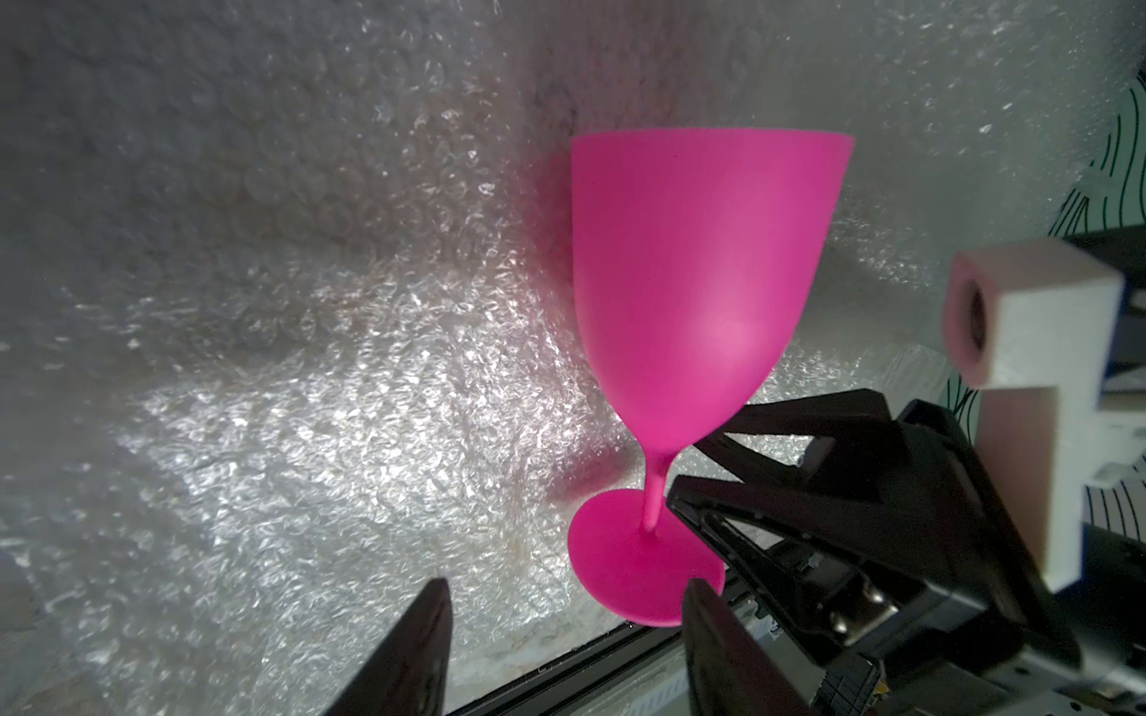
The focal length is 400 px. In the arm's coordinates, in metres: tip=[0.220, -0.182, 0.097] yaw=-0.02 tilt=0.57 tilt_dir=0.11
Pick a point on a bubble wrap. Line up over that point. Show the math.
Bubble wrap: pixel (308, 416)
Spot straight below the gripper: (454, 423)
Error right in the image ≈ -0.047 m
Error up in the image ≈ 0.018 m
Image right, in the arm's axes = (cos(yaw), sin(yaw)) = (cos(-0.02), sin(-0.02)) = (1.000, -0.020)
Image up, in the arm's axes = (-sin(yaw), cos(yaw)) = (0.020, 1.000)
Move = error right × image right + error up × image up = -0.047 × (1.000, -0.020) + 0.018 × (0.020, 1.000) = (-0.047, 0.019) m
Goal = tip + move = (0.220, -0.182) + (-0.047, 0.019) = (0.173, -0.163) m
Length of the move = √((-0.047)² + 0.019²) = 0.051 m
Lined up to begin with (within 0.02 m)? 0.051 ≥ 0.02, so no
